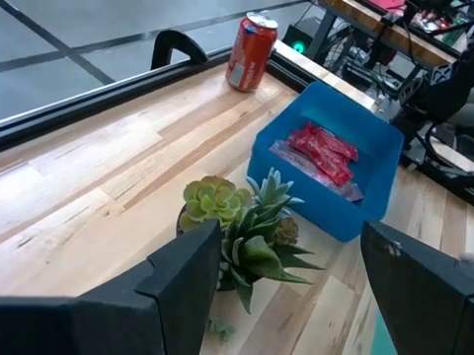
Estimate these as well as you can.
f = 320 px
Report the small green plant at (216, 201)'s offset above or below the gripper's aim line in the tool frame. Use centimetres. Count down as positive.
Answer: 6.3
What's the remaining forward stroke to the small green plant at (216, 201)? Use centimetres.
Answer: 17.2
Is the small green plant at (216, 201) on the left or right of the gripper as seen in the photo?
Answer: left
